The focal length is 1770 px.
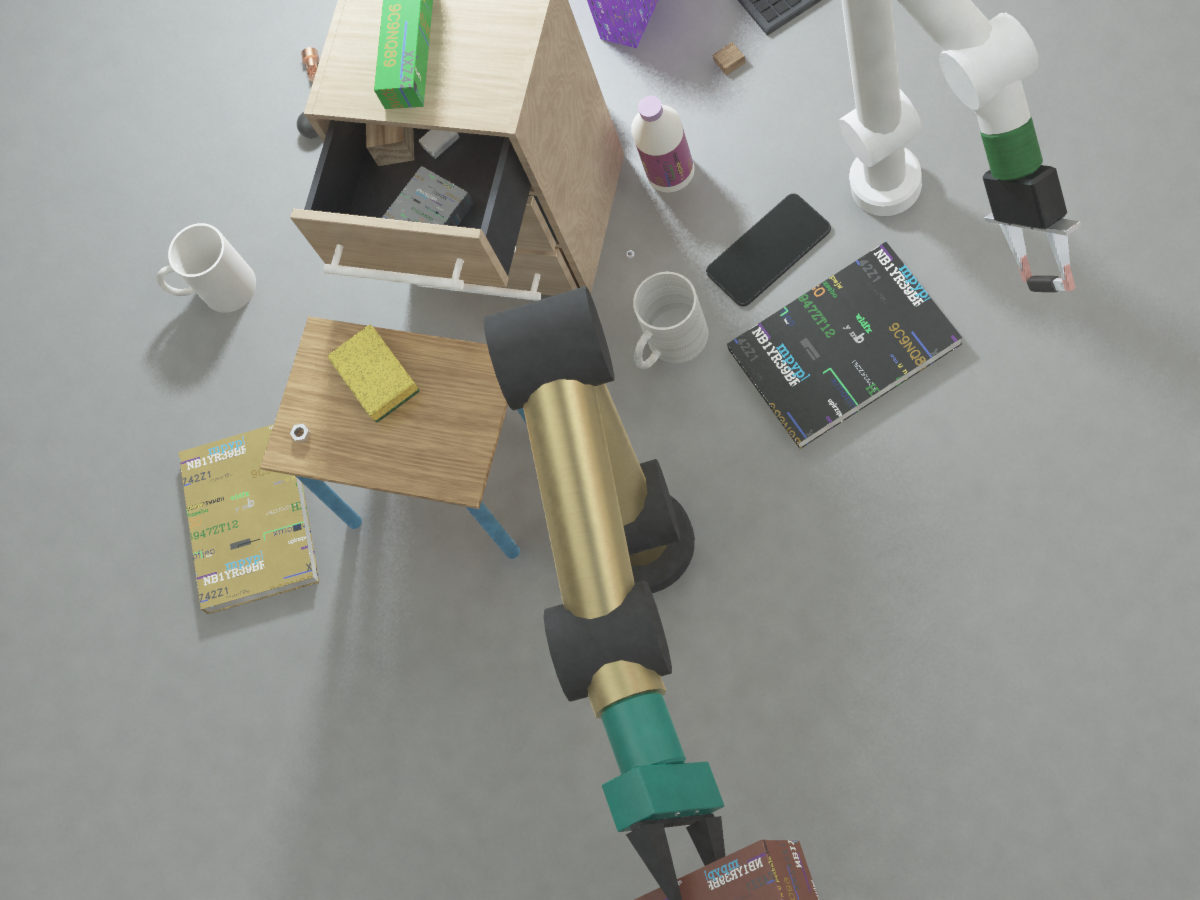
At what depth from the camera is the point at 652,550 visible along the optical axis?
2.12 m

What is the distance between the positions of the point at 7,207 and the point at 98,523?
53.2cm

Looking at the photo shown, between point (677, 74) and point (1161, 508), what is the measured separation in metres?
0.88

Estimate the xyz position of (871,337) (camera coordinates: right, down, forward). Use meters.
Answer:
(0.340, -0.141, 2.214)

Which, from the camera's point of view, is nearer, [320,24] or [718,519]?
[718,519]

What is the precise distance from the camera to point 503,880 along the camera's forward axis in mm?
2090

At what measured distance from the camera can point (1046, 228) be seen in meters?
1.88

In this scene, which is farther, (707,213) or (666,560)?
(707,213)

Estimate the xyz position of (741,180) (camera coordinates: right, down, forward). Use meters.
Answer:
(0.188, -0.358, 2.351)

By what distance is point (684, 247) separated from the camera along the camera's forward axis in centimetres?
233.3

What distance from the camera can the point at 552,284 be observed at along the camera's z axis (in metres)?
2.30

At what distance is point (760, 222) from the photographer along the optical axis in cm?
231.5

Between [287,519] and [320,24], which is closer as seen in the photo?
[287,519]

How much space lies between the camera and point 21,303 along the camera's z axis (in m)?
2.51

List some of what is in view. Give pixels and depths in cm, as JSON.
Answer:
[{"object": "mug", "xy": [669, 309], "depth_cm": 230.0}, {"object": "box", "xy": [430, 201], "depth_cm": 206.3}]

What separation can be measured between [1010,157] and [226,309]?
1.11 meters

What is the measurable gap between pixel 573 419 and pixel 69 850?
93.5 cm

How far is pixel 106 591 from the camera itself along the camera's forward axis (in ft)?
7.62
